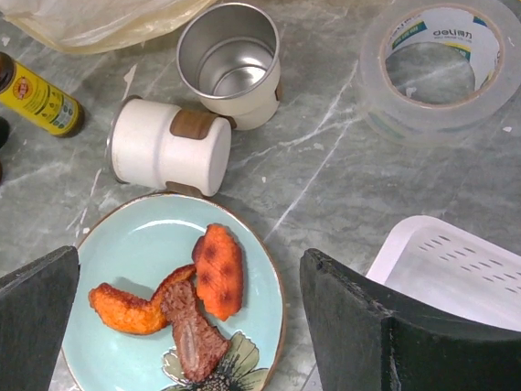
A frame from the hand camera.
Would shifting the gripper slightly leftward, as seen by the camera, bring it nearer to the tape roll? Format: JSON -> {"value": "no"}
Trimming the picture strip by strip from its top, does the small bottle @ 6,80 survive longer than the tape roll? Format: JSON -> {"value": "yes"}
Should I tell a person facing the camera to turn to their left from the small bottle @ 6,80 to find the tape roll? Format: JSON -> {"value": "yes"}
From the camera's view, which way should the gripper move to get away from the small bottle @ 6,80: right or left? Format: JSON -> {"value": "right"}
From which side should air be blown at the blue plate @ 135,246 to move it away from the photo's middle, left or right? Format: JSON -> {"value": "right"}
Cropping away the upper part of the picture bit by bit, which of the small bottle @ 6,80 or the tape roll is the last to remain? Format: JSON -> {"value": "the small bottle"}
